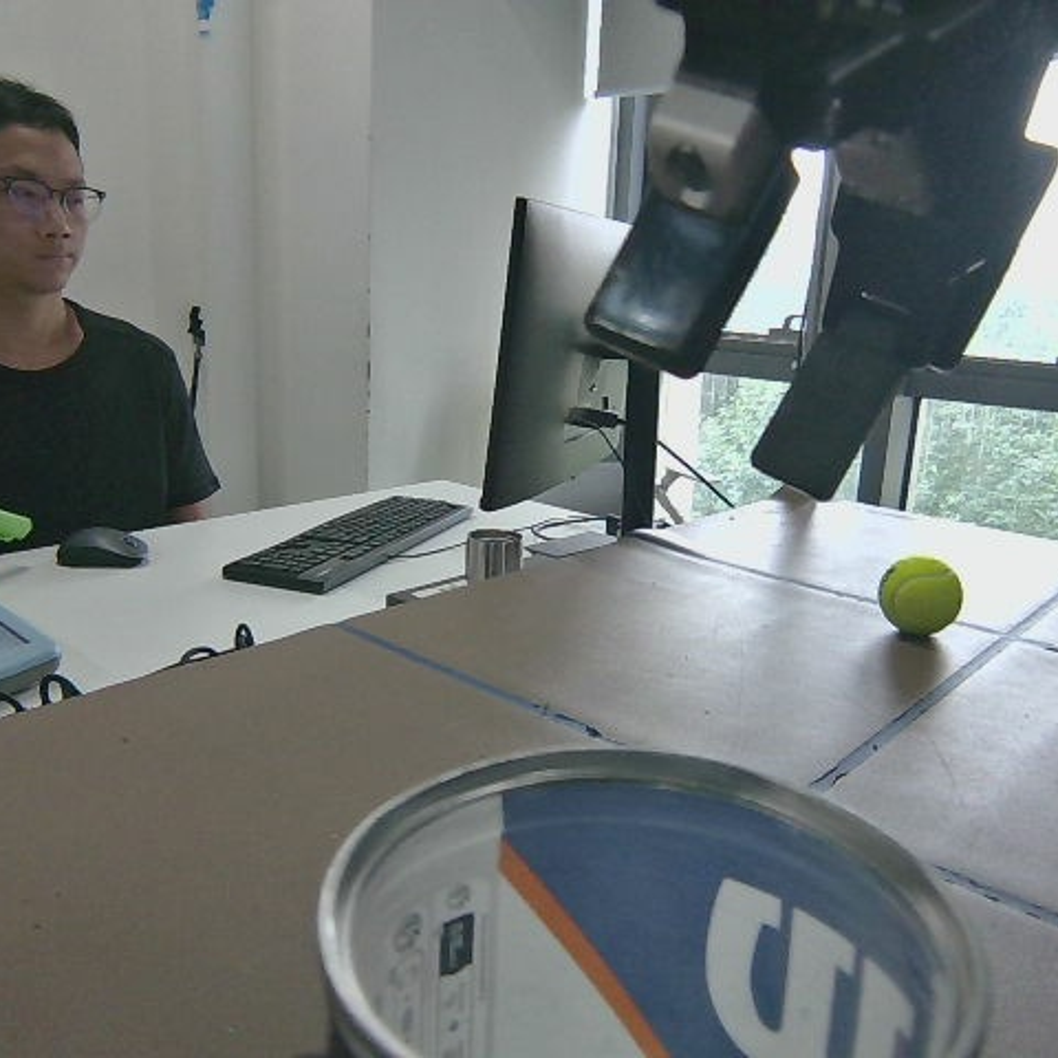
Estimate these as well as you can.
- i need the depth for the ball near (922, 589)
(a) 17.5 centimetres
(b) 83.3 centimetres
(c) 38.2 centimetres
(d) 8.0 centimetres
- b
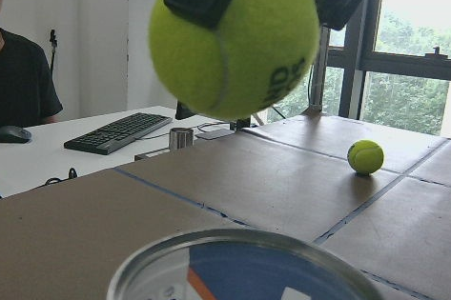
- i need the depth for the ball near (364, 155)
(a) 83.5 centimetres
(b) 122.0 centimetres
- a
